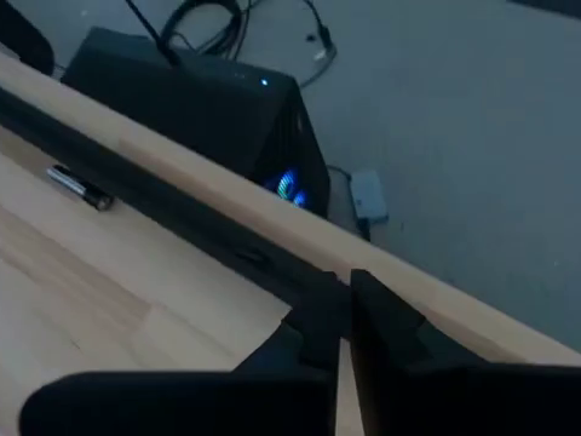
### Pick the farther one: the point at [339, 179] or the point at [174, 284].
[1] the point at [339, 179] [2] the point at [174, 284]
[1] the point at [339, 179]

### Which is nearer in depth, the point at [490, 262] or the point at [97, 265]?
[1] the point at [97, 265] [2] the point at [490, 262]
[1] the point at [97, 265]

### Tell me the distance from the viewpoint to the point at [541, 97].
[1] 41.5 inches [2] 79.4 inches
[1] 41.5 inches

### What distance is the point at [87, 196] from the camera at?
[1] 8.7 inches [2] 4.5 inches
[1] 8.7 inches

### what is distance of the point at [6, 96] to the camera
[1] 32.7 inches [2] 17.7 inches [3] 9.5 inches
[3] 9.5 inches

